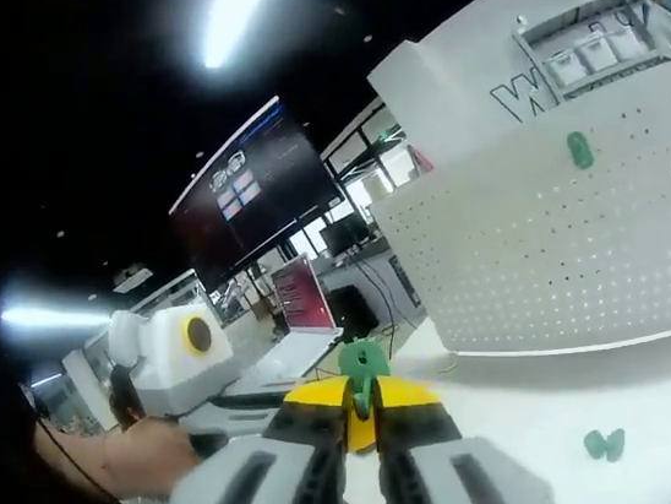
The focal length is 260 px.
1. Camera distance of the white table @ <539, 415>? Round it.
Its depth is about 9 in.
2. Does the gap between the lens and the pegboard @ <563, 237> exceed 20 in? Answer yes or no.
no
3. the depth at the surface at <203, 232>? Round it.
About 31 in.
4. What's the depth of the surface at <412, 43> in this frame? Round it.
The surface at <412, 43> sits about 81 in away.
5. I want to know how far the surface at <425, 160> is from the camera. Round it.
It's about 103 in away.
